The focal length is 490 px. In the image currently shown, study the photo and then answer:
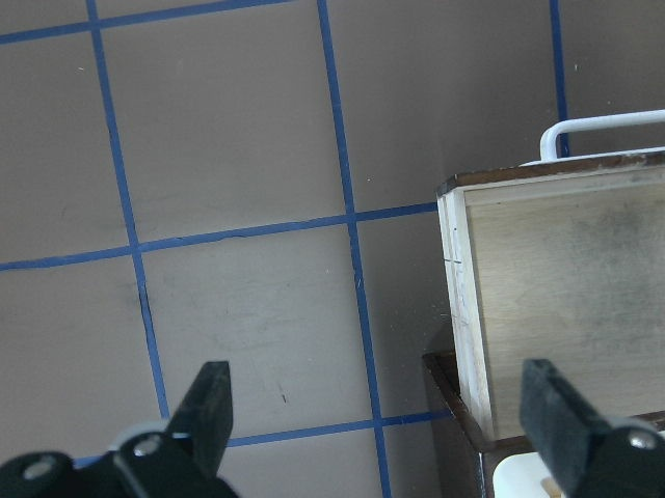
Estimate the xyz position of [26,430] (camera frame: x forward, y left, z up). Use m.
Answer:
(0.552, 0.359, -0.209)

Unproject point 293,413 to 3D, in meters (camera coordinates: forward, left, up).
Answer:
(0.553, 0.053, -0.189)

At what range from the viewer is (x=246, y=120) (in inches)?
20.42

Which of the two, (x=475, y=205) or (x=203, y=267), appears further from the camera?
(x=203, y=267)

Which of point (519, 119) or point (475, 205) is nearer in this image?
point (475, 205)

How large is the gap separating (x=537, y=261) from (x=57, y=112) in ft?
1.660

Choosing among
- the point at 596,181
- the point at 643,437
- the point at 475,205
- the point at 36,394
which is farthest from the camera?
the point at 36,394

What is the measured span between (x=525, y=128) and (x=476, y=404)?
300 mm

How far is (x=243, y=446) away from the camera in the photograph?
55.7cm

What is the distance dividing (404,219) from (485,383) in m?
0.202

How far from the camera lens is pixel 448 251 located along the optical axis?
0.418 meters

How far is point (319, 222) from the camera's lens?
53.1 centimetres

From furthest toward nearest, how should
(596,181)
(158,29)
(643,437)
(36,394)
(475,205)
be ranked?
(36,394), (158,29), (475,205), (596,181), (643,437)

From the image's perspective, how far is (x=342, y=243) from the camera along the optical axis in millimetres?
533

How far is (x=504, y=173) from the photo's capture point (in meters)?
0.351

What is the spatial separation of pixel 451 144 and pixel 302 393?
0.322 metres

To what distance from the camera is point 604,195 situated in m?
0.419

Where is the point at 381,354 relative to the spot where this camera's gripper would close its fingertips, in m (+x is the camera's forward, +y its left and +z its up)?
(0.388, -0.035, -0.081)

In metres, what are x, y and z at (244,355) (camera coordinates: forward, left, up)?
(0.545, 0.107, -0.121)

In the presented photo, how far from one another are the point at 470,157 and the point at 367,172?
0.369 ft

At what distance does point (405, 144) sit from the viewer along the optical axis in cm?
52.3

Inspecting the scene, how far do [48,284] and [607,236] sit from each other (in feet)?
1.861

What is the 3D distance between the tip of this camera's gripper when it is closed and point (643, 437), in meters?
0.080

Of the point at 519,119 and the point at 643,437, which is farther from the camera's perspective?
the point at 519,119

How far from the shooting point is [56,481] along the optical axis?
0.296ft

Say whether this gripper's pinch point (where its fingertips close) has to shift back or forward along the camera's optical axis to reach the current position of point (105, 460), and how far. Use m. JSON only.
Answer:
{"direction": "back", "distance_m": 0.061}

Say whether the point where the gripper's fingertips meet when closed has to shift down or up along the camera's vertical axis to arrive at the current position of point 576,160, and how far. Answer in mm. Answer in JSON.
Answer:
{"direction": "up", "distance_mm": 103}
